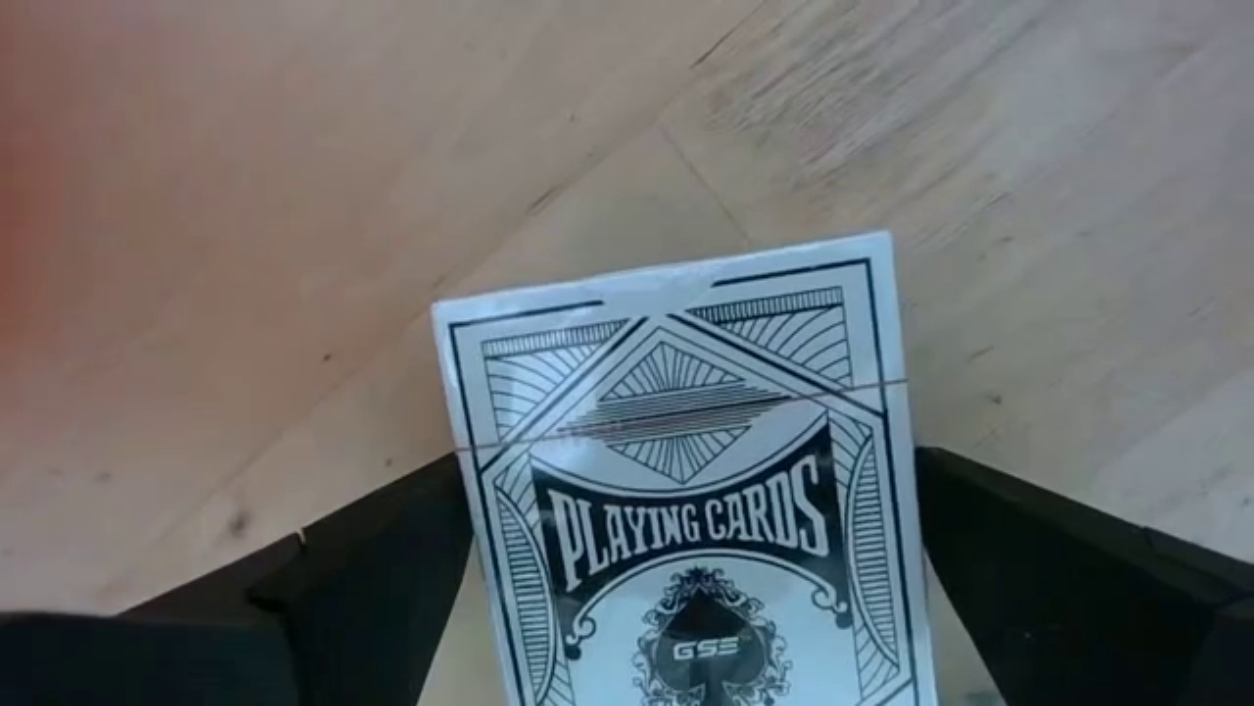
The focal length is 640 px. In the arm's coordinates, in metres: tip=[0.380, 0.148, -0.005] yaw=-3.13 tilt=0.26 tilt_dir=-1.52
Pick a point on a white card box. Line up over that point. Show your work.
White card box: at (690, 489)
Where the gripper would land: (690, 470)
Gap right in the image ≈ -0.001 m
Gap up in the image ≈ 0.002 m
Image right, in the arm's axes = (cos(yaw), sin(yaw)) = (cos(-3.13), sin(-3.13)) = (-1.000, -0.012)
Image up, in the arm's axes = (-sin(yaw), cos(yaw)) = (0.012, -1.000)
Move = gap right * image right + gap up * image up = -0.001 * (-1.000, -0.012) + 0.002 * (0.012, -1.000) = (0.001, -0.002) m
Goal = tip + move = (0.380, 0.148) + (0.001, -0.002) = (0.381, 0.146) m
Distance to move = sqrt(0.001^2 + (-0.002)^2) = 0.002 m
Lined up to begin with (within 0.02 m)? 0.002 < 0.02, so yes
